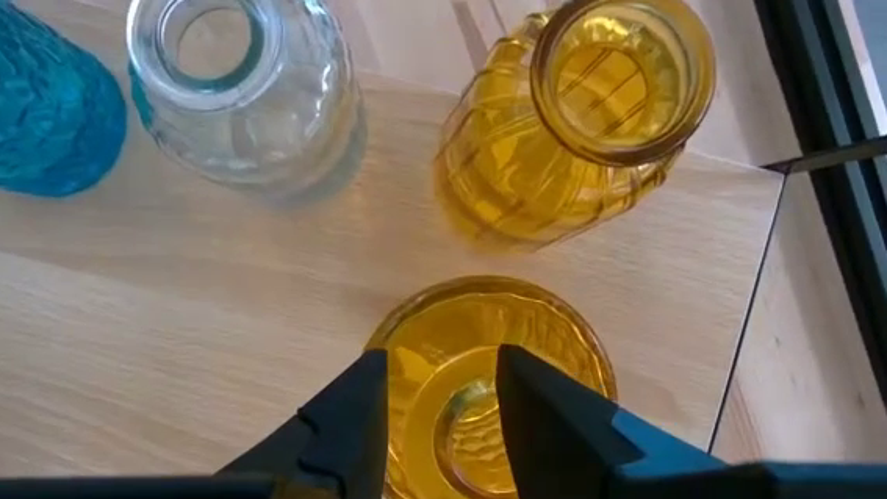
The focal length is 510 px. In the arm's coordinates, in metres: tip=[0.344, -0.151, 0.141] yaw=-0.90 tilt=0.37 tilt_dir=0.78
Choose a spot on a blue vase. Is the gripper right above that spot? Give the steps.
Blue vase: at (5, 107)
Where the gripper would land: (444, 366)
Error right in the picture ≈ -0.128 m
Error up in the picture ≈ 0.070 m
Picture right, in the arm's axes = (cos(yaw), sin(yaw)) = (cos(-0.90), sin(-0.90)) = (0.622, -0.783)
Picture up, in the arm's axes = (-sin(yaw), cos(yaw)) = (0.783, 0.622)
Move = error right * picture right + error up * picture up = -0.128 * (0.622, -0.783) + 0.070 * (0.783, 0.622) = (-0.025, 0.144) m
New position = tip + move = (0.344, -0.151) + (-0.025, 0.144) = (0.319, -0.007) m
Distance to move = sqrt((-0.025)^2 + 0.144^2) = 0.146 m
Lined up (within 0.02 m)? 0.146 >= 0.02, so no
